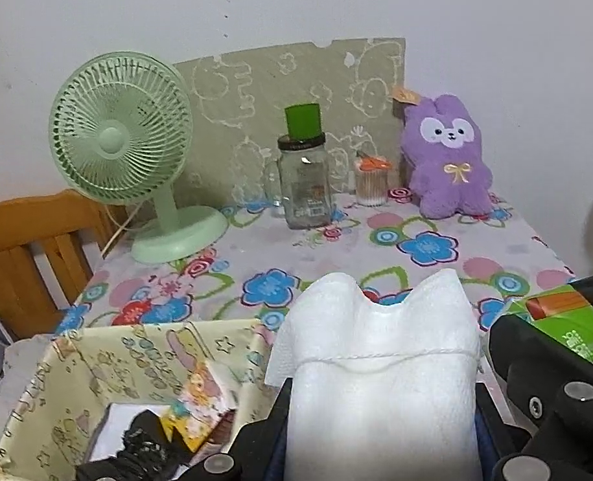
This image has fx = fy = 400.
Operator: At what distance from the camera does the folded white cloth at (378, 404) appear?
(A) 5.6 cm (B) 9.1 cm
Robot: B
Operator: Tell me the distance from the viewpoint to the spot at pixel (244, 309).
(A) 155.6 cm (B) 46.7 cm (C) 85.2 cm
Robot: B
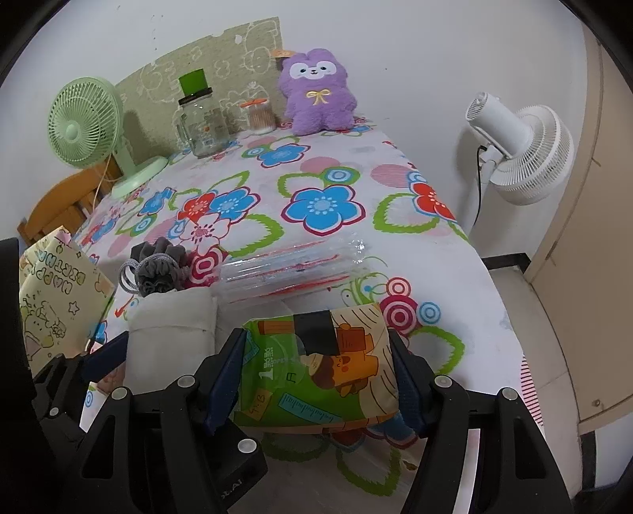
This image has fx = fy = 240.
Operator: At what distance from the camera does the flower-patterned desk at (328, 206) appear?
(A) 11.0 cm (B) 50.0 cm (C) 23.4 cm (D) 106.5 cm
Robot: C
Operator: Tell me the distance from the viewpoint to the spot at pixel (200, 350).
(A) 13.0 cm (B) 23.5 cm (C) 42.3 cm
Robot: A
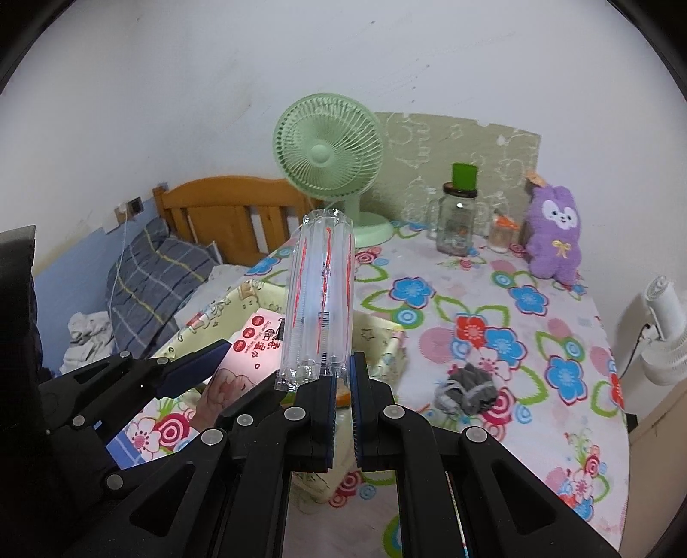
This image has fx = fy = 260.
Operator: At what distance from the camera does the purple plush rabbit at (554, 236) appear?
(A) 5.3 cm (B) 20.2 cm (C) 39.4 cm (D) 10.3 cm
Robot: C
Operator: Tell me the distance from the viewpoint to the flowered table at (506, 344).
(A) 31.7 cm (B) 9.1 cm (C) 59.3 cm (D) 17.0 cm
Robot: A
